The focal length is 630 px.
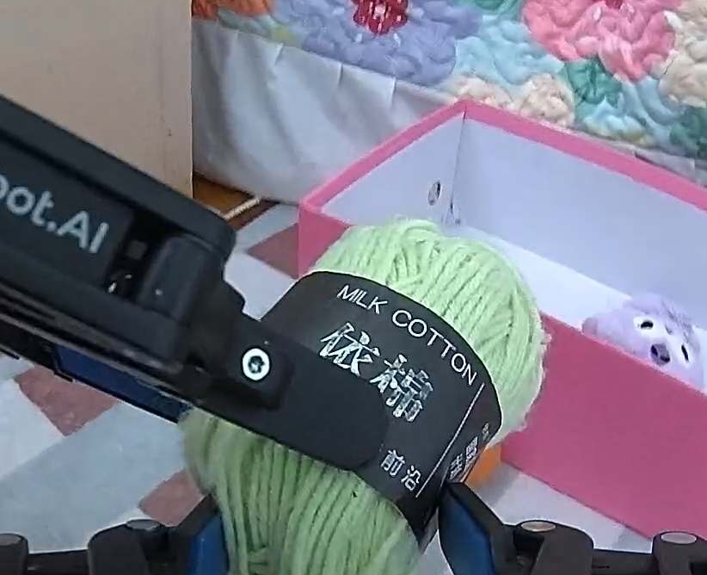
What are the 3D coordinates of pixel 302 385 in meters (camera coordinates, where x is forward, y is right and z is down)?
(0.110, -0.009, 0.017)

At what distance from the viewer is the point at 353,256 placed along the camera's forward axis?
15.3 cm

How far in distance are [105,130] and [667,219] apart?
1.328ft

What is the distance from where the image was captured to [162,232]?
74 mm

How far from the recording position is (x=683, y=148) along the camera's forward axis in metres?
0.425

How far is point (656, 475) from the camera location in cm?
28.1

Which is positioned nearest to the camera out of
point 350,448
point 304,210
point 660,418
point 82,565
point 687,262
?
point 82,565

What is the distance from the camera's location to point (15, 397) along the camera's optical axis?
1.114 feet

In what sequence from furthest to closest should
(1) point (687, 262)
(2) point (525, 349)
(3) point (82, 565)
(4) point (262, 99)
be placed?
(4) point (262, 99) > (1) point (687, 262) > (2) point (525, 349) > (3) point (82, 565)

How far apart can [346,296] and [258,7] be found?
436 mm

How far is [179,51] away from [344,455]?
424 mm

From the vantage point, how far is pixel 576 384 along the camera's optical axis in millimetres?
285

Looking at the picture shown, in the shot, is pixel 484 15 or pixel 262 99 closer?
pixel 484 15

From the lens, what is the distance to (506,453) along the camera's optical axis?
0.337 meters

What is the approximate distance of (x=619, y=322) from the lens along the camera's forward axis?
14.65 inches

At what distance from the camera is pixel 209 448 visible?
0.408 feet

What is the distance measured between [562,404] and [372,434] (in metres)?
0.206

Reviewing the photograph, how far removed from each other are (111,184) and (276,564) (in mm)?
84

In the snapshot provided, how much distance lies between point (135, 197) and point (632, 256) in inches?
17.45

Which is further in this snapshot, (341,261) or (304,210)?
(304,210)

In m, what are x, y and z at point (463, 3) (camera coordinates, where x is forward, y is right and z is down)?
(0.477, 0.088, -0.230)

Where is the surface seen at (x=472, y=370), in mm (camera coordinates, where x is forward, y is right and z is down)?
(133, 25, 17)

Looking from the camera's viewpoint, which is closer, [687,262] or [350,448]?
[350,448]
